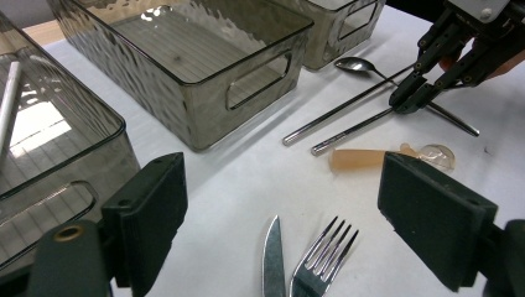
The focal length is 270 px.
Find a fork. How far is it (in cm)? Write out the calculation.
Location: (320, 265)
Edges: (307, 252), (338, 270)
Span in the image = √((338 - 307)² + (270 - 252)²) = 36 px
Physical span ≈ 2.4 cm
Distance from the camera = focal length · physical span / span in the image = 270 · 2.4 / 36 = 18.0 cm
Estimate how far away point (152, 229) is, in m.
0.071
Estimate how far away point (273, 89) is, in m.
0.270
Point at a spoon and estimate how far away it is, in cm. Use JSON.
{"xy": [348, 160], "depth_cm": 23.7}
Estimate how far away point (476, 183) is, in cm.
24.8
